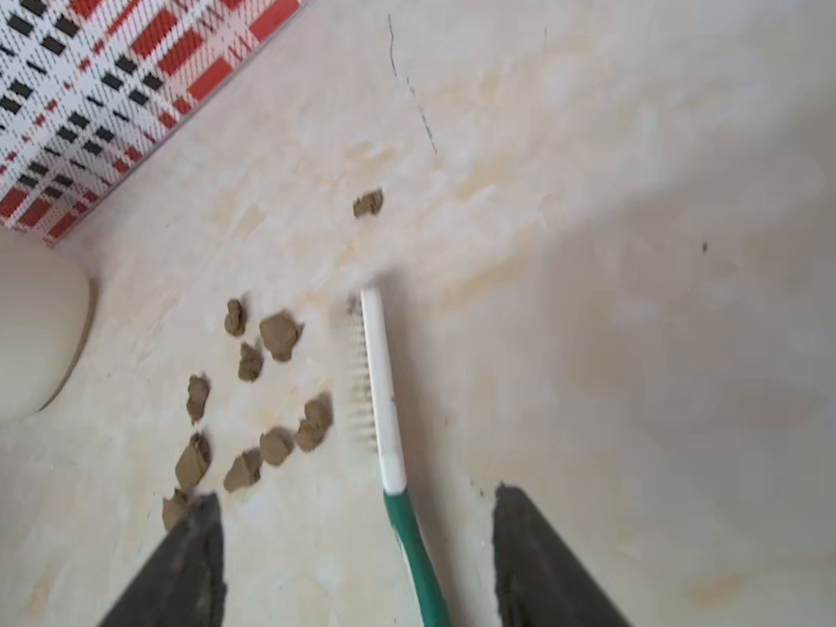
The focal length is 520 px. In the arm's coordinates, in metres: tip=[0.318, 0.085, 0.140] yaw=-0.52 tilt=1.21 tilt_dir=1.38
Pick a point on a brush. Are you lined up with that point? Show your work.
Brush: at (379, 395)
Spot straight below the gripper: (598, 584)
Gap right in the image ≈ -0.078 m
Gap up in the image ≈ 0.075 m
Image right, in the arm's axes = (cos(yaw), sin(yaw)) = (cos(-0.52), sin(-0.52)) = (0.868, -0.497)
Image up, in the arm's axes = (-sin(yaw), cos(yaw)) = (0.497, 0.868)
Move = gap right * image right + gap up * image up = -0.078 * (0.868, -0.497) + 0.075 * (0.497, 0.868) = (-0.030, 0.104) m
Target = tip + move = (0.318, 0.085) + (-0.030, 0.104) = (0.288, 0.189) m
Distance to move = sqrt((-0.030)^2 + 0.104^2) = 0.108 m
Lined up (within 0.02 m)? 0.108 >= 0.02, so no
